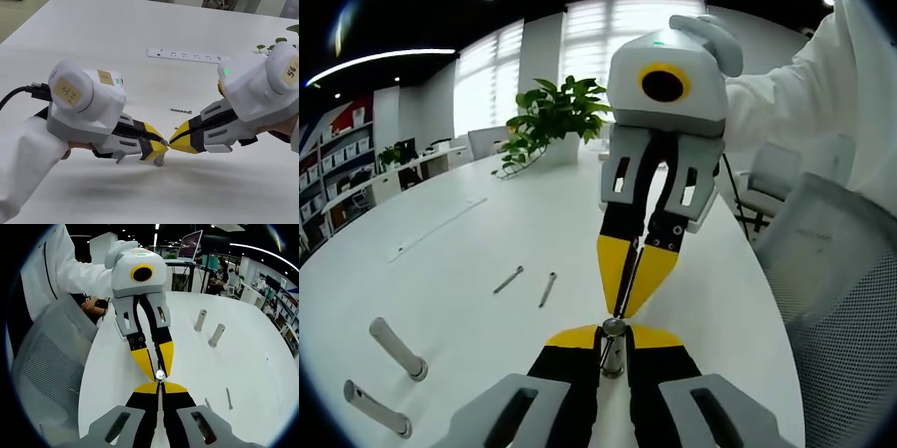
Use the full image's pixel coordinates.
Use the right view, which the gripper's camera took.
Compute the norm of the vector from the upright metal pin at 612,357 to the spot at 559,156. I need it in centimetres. around 77 cm
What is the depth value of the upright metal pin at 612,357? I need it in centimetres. around 12 cm
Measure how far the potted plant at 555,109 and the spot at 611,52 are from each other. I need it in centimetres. around 197 cm
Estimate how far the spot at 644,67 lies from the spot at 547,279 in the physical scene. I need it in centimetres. around 23 cm
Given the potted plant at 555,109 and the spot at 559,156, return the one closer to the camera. the potted plant at 555,109
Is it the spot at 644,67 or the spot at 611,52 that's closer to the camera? the spot at 644,67
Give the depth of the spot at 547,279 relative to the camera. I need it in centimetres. around 24 cm
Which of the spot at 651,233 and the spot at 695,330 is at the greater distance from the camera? the spot at 695,330
